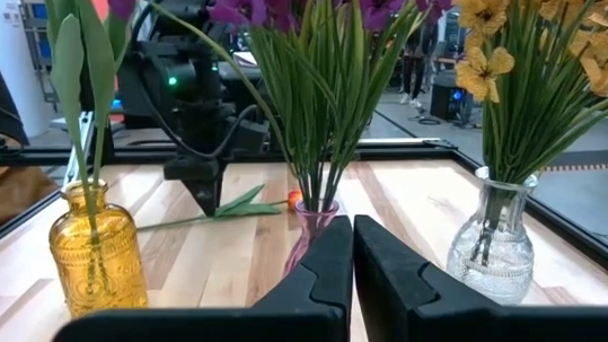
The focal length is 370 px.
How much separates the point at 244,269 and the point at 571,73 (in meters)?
0.354

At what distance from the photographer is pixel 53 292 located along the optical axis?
378mm

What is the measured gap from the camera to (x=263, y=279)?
1.302ft

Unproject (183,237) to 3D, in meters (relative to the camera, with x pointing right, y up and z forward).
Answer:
(-0.157, -0.087, 0.481)

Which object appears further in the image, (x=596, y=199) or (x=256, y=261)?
(x=596, y=199)

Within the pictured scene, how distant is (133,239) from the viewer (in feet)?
1.080

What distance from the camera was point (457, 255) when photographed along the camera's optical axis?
350mm

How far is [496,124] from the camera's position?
0.287 metres

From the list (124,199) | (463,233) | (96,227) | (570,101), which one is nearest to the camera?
(570,101)

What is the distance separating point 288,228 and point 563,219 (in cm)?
39.1

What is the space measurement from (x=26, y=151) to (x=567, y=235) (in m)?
0.972

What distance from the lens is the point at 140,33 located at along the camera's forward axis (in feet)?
1.291

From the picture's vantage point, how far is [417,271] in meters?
0.069

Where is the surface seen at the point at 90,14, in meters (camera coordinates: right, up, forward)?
(-0.139, 0.102, 0.240)

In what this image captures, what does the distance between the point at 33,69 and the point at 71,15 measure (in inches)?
177.23

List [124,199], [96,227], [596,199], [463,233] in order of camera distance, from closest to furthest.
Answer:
1. [96,227]
2. [463,233]
3. [124,199]
4. [596,199]

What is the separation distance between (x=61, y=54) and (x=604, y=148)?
4.886m

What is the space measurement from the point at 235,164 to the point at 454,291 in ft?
2.392

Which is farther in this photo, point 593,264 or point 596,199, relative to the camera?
point 596,199

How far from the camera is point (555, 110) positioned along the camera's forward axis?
0.873 ft

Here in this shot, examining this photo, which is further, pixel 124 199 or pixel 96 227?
pixel 124 199

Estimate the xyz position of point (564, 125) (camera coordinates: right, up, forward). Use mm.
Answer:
(200, 35, 272)

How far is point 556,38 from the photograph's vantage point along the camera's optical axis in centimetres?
25.0
